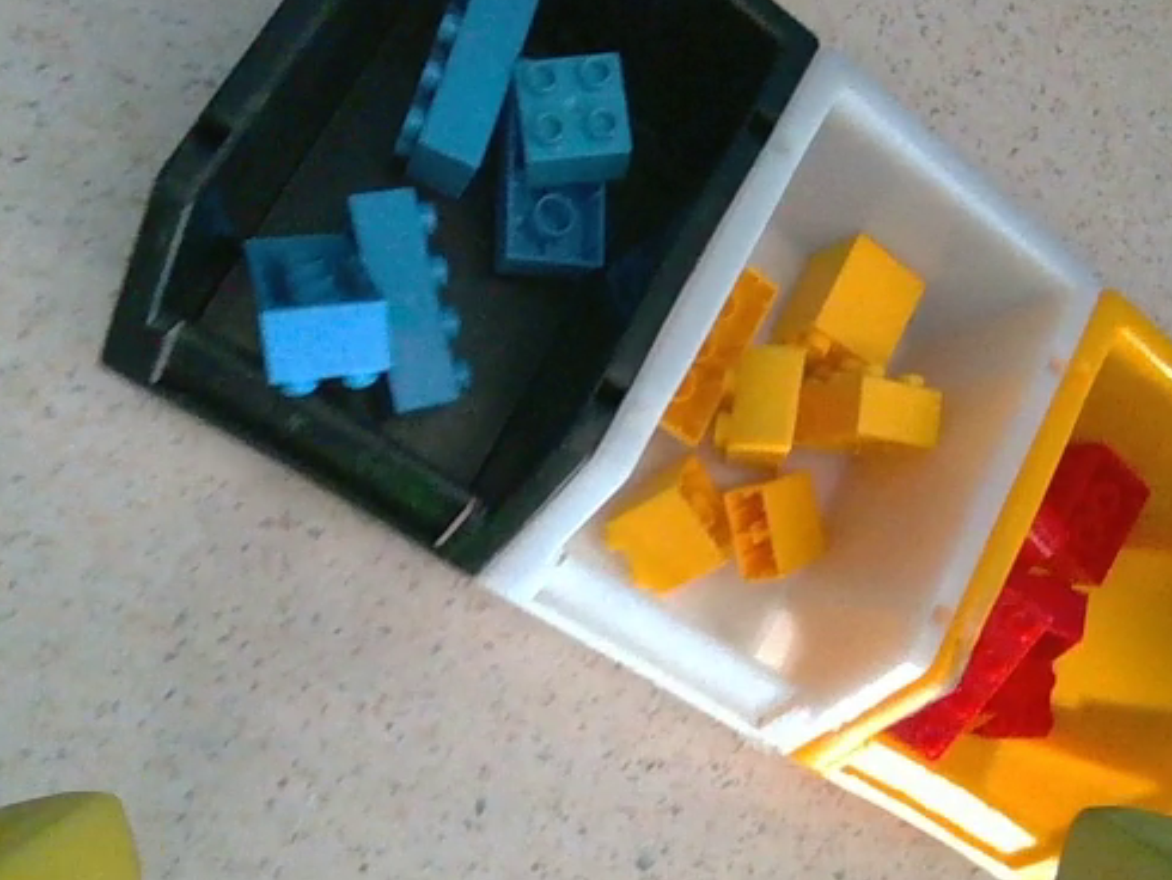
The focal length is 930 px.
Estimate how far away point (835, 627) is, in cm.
30.2
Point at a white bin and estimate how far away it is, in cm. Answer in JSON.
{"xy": [785, 661], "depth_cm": 31.7}
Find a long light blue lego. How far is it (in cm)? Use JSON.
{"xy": [481, 32], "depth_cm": 27.6}
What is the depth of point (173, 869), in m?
0.280
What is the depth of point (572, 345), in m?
0.287
